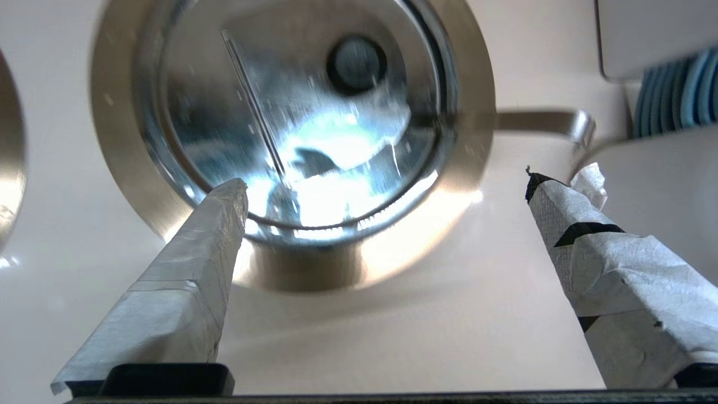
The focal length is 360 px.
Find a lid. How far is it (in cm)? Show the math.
Location: (285, 87)
Opposite edges: (145, 121), (413, 121)
Size in pixels = 413 - 145 = 268 px
Physical size ≈ 21.1 cm
Distance from the camera = focal length · physical size / size in pixels = 360 · 21.1 / 268 = 28.3 cm
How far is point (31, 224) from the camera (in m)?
0.26
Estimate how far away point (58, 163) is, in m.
0.27
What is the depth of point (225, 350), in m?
0.28
